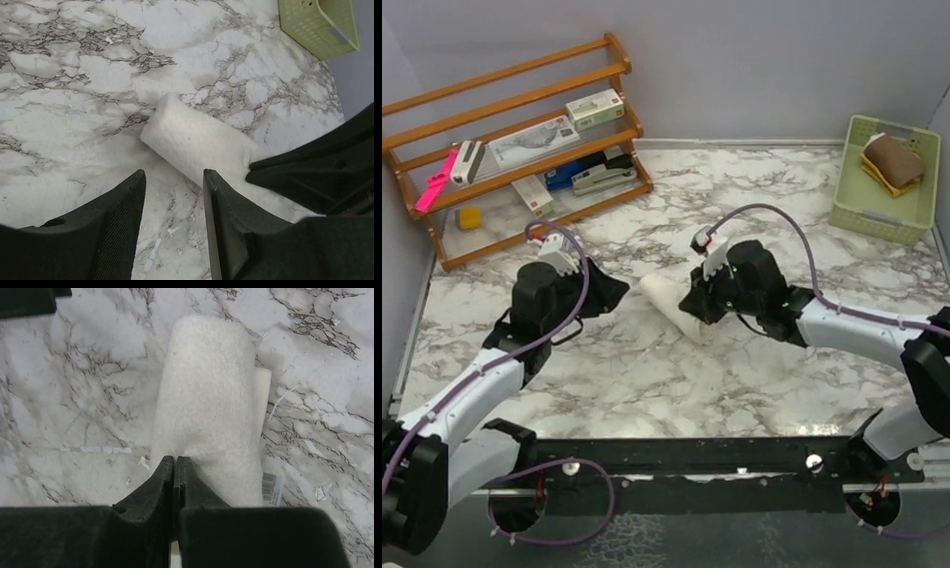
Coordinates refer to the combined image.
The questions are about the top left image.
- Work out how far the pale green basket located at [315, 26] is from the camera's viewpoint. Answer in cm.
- 52.2 cm
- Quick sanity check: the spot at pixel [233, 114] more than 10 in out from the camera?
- yes
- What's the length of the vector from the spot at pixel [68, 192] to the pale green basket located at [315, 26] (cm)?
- 55.3 cm
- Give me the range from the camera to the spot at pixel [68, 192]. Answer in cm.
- 22.3 cm
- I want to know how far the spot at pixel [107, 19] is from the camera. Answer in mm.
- 284 mm
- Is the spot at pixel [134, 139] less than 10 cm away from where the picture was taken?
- no
